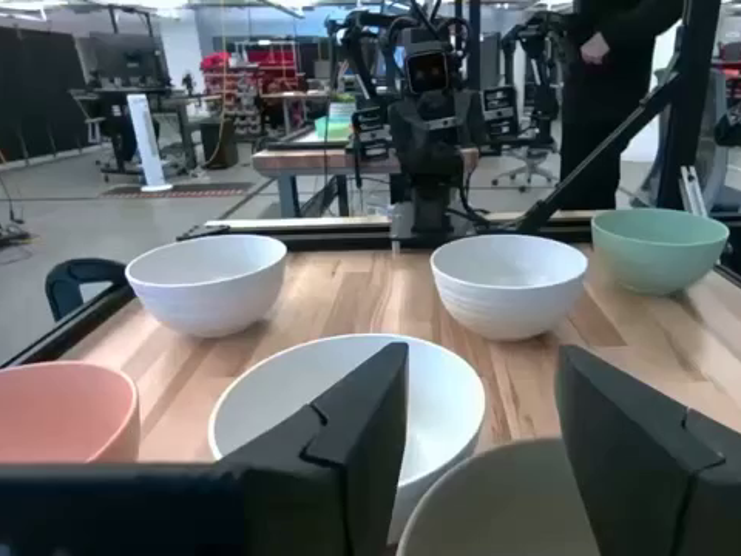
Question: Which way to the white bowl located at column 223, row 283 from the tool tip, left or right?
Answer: left

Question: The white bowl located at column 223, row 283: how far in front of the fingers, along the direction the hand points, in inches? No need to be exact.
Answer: 13

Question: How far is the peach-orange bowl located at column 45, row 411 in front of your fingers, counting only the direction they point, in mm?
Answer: 174

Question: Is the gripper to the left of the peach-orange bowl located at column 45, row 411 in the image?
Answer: No.

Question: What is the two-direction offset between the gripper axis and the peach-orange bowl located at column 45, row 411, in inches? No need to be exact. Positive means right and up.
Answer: [-11, -5]

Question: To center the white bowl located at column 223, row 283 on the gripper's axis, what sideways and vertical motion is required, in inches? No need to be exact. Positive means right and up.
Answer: [-8, -4]

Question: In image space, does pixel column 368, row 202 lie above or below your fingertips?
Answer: Above.

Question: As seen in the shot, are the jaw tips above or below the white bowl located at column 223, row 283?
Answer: Below.

